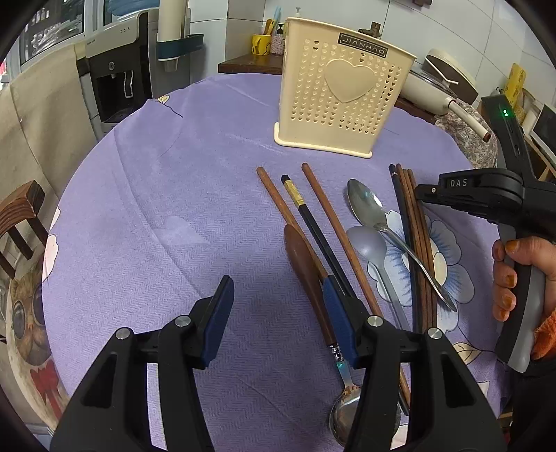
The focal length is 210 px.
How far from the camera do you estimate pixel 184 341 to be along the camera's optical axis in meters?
0.063

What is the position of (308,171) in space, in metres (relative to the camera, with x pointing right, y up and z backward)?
(0.031, 0.055, -0.215)

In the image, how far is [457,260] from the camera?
171 millimetres

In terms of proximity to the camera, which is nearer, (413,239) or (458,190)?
(458,190)

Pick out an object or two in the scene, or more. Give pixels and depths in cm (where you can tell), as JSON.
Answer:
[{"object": "wooden spoon", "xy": [306, 264], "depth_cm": 14.9}, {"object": "pale spoon", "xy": [371, 250], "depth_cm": 16.6}, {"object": "water dispenser", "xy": [117, 70]}, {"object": "wooden chair", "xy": [23, 204]}, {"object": "metal spoon", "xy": [375, 216], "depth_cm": 18.6}, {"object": "cream perforated utensil holder", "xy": [342, 101], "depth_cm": 19.7}]

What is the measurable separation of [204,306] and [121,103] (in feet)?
2.884

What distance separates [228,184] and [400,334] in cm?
18.1

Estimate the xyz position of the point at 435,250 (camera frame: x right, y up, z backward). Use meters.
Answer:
(0.165, -0.027, -0.178)

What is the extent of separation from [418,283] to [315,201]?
121mm

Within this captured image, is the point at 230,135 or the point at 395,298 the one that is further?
the point at 230,135

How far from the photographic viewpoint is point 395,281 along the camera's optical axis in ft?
0.505

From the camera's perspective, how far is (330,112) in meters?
0.211

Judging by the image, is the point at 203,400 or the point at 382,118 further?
the point at 382,118

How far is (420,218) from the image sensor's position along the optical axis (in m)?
0.200

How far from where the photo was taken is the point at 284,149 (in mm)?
242

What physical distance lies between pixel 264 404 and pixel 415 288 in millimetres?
146

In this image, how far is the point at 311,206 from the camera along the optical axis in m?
0.192

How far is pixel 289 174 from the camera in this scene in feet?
0.706
